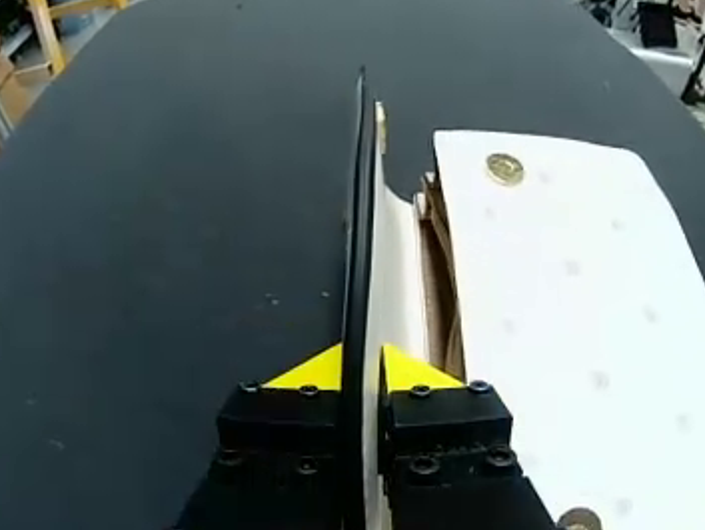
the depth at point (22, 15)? Roughly 211 centimetres
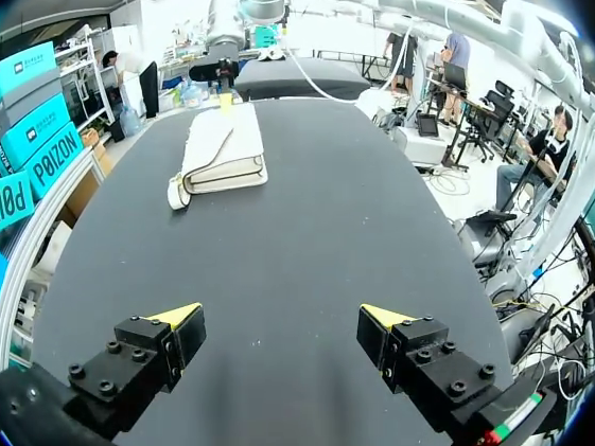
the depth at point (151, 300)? Roughly 22 centimetres
